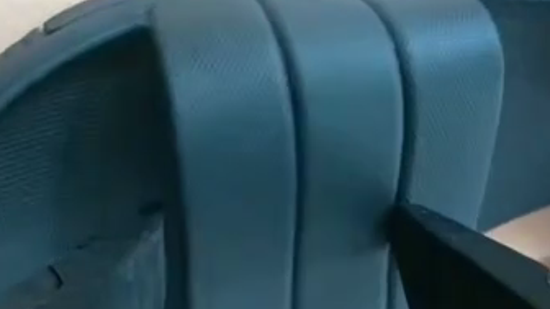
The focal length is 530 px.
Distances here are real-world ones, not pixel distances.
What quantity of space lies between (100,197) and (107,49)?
0.032 m

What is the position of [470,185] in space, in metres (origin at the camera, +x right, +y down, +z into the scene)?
(0.041, 0.007, 0.115)

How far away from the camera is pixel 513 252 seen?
3.23 inches

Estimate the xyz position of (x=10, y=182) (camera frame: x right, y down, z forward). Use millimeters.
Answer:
(-53, 6, 103)

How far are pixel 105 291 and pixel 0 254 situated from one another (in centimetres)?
5.1

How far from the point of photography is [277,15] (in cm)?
10.2

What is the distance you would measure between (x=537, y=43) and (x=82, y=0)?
131 millimetres

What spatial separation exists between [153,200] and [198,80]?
1.43 inches

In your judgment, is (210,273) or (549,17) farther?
(549,17)

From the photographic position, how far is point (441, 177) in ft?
0.369

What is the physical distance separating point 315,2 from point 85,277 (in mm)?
67

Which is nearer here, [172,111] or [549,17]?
[172,111]

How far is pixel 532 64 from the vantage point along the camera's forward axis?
0.542 feet

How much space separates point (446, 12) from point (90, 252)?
0.272 feet

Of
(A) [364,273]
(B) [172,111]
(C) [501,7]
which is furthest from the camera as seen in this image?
(C) [501,7]

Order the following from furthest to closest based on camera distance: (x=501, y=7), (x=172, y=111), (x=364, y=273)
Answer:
(x=501, y=7) > (x=364, y=273) > (x=172, y=111)

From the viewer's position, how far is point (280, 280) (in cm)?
11.0

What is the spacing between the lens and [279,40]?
9.9cm

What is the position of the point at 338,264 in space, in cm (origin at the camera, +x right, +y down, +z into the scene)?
(1.3, 2.3, 11.2)

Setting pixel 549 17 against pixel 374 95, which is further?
pixel 549 17

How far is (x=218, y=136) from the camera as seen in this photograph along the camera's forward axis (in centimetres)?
9.5

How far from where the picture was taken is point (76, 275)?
0.238ft

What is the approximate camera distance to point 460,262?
80 mm
